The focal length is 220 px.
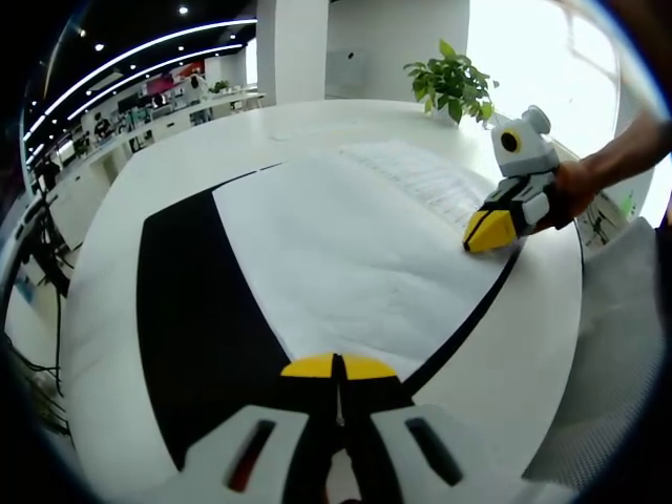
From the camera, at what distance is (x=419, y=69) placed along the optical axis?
64.4 cm

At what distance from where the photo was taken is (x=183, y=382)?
9.7 centimetres

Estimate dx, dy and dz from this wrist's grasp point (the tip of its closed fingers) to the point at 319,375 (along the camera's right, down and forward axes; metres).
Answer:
(-0.011, -0.007, -0.033)

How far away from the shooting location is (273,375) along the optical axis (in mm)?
111

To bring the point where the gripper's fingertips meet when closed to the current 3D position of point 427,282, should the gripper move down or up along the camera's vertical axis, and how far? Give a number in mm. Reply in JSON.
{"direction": "up", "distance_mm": 35}

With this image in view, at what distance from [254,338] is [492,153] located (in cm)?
71.7

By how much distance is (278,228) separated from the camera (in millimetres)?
200

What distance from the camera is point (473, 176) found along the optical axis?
303mm

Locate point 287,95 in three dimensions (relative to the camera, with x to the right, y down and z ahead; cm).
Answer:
(-63.3, -194.9, 219.1)

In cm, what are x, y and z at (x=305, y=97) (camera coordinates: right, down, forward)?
(-43.2, -202.0, 235.1)

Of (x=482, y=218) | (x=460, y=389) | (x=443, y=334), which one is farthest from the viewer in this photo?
(x=482, y=218)

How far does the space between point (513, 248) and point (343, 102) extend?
103.1cm

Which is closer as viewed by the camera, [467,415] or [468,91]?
[467,415]

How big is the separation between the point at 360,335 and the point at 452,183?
0.839ft

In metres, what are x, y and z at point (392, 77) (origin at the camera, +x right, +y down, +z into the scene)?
(0.688, -2.227, 2.104)

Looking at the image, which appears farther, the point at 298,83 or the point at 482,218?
the point at 298,83

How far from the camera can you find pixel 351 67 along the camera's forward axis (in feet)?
7.83

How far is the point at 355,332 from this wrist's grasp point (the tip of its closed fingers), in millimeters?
19

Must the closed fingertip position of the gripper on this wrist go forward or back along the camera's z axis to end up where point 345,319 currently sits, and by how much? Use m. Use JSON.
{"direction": "forward", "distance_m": 0.022}

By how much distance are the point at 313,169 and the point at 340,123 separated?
338mm

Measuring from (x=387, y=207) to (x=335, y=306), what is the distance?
0.410ft

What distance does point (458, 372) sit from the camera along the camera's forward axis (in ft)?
0.37

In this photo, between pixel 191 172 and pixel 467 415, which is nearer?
pixel 467 415

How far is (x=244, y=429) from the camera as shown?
0.05 m

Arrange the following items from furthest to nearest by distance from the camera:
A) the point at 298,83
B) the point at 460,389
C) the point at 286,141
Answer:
1. the point at 298,83
2. the point at 286,141
3. the point at 460,389

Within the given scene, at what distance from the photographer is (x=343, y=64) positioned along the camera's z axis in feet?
7.93

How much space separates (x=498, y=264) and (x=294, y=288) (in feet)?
0.61
